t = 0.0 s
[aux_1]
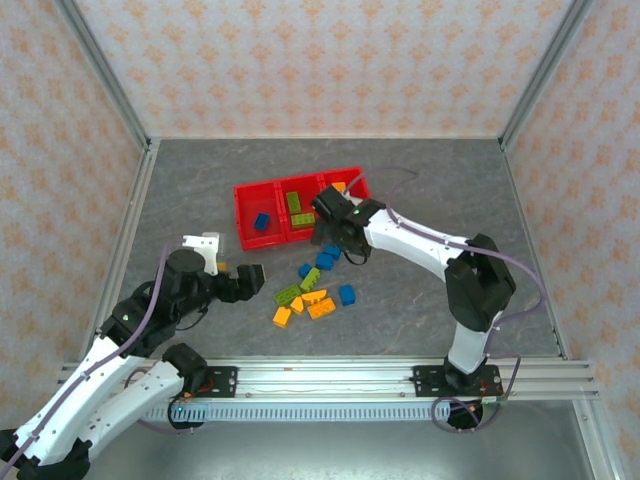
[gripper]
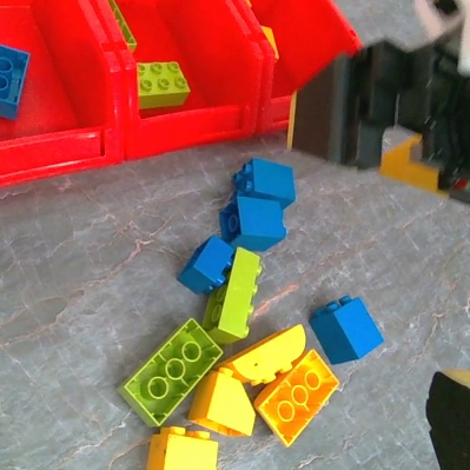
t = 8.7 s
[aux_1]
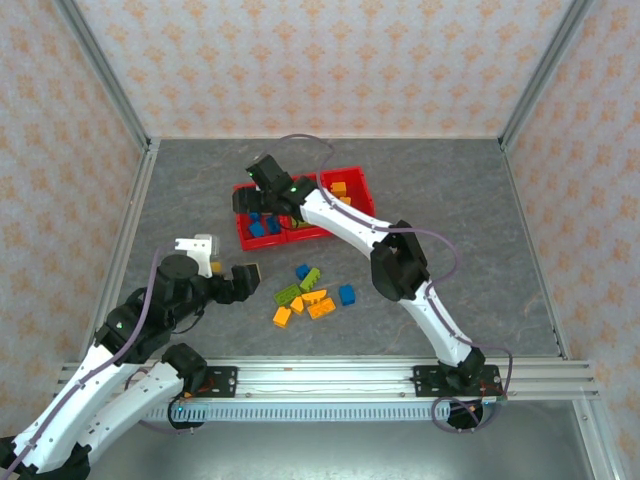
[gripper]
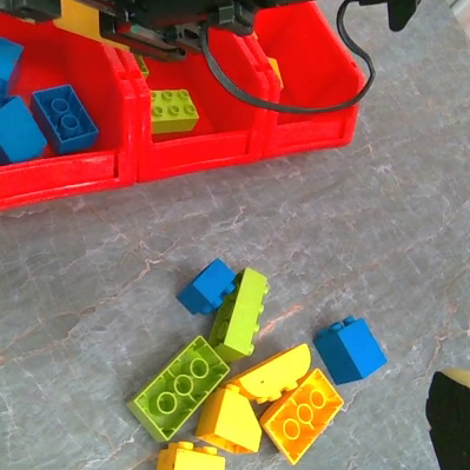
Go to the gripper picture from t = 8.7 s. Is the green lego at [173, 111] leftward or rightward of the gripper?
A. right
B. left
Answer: B
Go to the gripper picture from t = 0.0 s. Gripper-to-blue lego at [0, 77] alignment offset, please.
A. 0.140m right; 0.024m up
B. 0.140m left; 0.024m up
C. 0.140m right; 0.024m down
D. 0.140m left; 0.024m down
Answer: B
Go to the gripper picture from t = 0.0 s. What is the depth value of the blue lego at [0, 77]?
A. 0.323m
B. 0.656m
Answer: A
